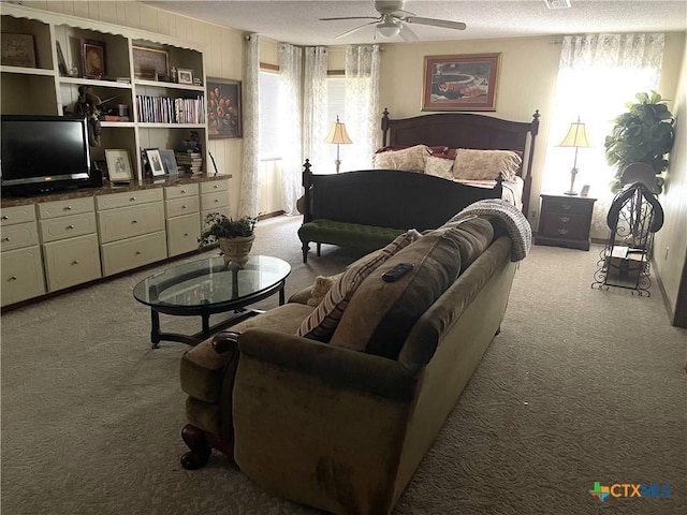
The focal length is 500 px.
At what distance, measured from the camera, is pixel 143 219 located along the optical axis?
4492 mm

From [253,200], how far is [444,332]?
5.39 meters

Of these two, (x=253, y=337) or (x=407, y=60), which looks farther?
(x=407, y=60)

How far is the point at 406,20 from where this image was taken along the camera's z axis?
4230 millimetres

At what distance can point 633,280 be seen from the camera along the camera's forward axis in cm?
459

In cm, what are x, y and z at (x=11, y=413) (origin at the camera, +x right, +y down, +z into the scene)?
(-159, 75, 240)

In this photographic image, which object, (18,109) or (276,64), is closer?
(18,109)

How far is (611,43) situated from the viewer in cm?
565

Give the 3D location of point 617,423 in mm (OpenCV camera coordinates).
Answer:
(1326, 802, 2428)

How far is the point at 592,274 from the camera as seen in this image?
484cm

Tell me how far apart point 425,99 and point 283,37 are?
2.02m

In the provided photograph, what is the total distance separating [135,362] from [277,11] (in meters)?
3.70

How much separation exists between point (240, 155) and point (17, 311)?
3596 mm

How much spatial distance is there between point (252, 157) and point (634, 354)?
4.91 m

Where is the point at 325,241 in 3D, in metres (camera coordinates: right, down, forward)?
(-0.17, -0.15, 4.89)

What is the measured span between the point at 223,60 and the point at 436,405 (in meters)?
5.37

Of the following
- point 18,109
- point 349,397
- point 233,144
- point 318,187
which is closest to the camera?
point 349,397

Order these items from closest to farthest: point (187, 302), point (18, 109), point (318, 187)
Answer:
point (187, 302) → point (18, 109) → point (318, 187)

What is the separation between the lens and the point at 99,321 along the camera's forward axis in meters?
3.47

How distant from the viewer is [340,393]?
1580mm

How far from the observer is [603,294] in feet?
13.9

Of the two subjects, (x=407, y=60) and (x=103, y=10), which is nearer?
(x=103, y=10)

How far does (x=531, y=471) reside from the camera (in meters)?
2.08
